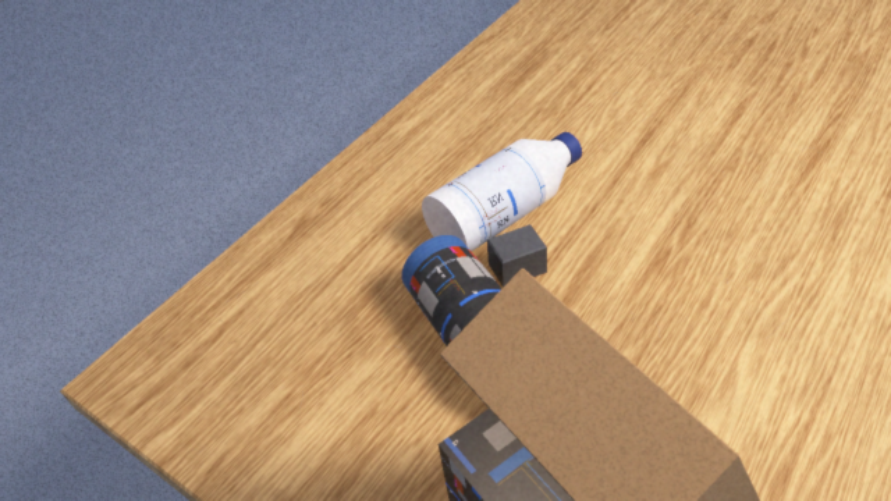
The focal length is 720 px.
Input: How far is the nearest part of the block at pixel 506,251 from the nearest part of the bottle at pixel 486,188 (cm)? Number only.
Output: 0.7
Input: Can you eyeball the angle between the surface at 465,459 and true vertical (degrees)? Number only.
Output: 90
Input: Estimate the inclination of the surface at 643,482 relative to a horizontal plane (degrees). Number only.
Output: 25
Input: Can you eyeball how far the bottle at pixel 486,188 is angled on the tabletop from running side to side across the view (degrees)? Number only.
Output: 39
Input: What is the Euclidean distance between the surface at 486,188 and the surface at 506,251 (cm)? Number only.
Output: 5.7
